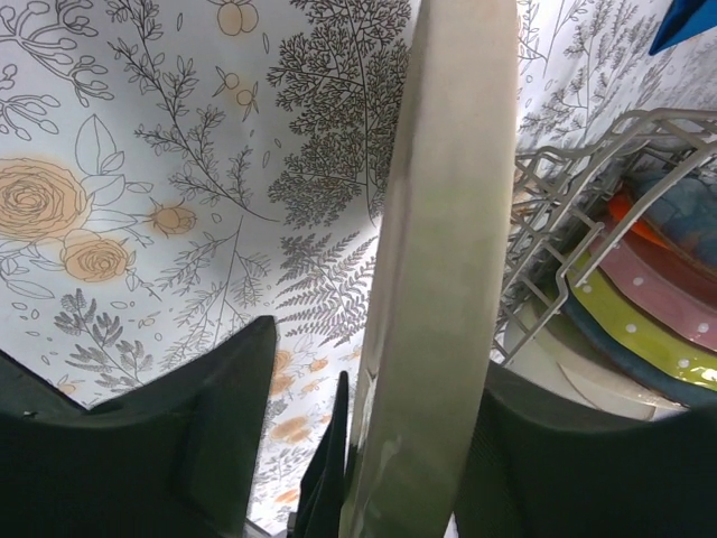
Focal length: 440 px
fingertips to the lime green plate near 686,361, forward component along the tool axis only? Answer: 87 millimetres
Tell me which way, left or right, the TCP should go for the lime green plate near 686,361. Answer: right
